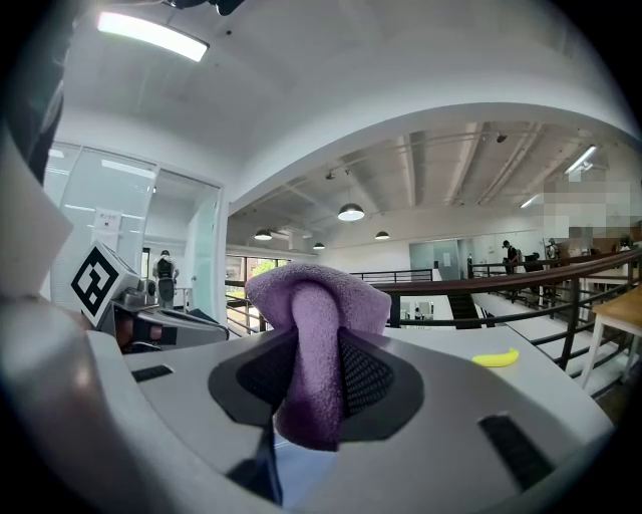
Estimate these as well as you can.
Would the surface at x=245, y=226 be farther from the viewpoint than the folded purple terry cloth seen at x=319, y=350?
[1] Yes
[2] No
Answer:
1
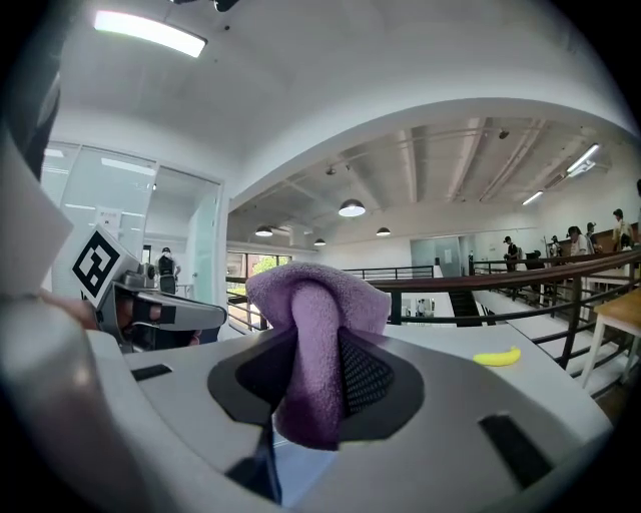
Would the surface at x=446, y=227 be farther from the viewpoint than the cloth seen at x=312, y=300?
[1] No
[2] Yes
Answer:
2
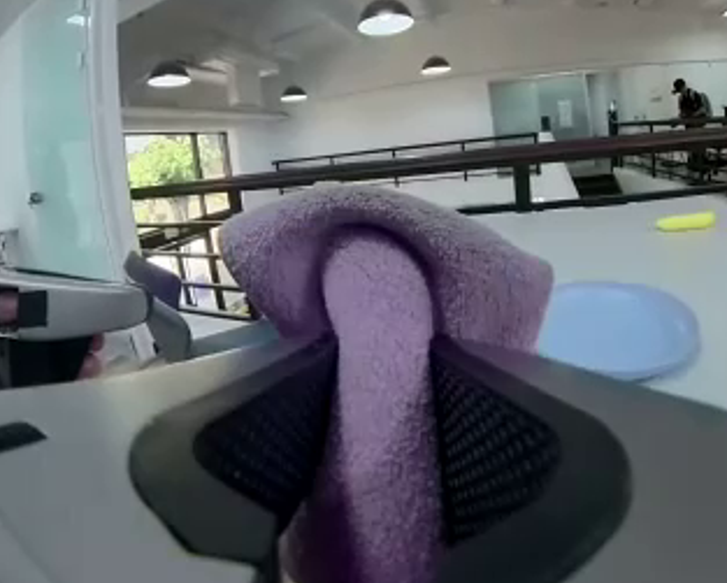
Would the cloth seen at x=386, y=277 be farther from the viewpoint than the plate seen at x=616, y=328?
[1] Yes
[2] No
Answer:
2
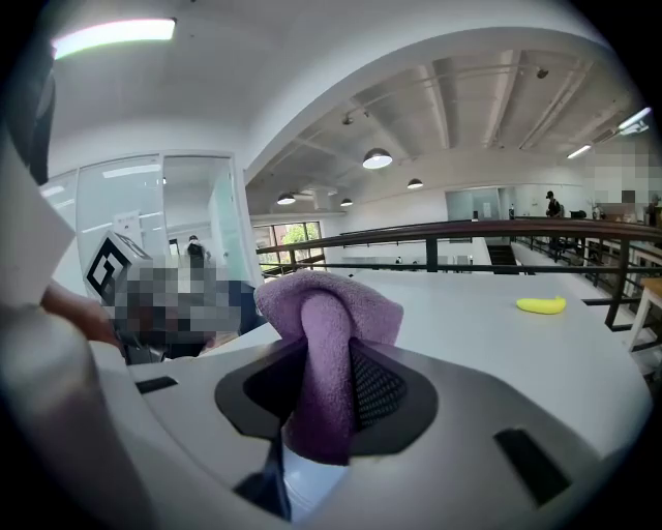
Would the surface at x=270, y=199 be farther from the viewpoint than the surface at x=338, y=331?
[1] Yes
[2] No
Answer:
1
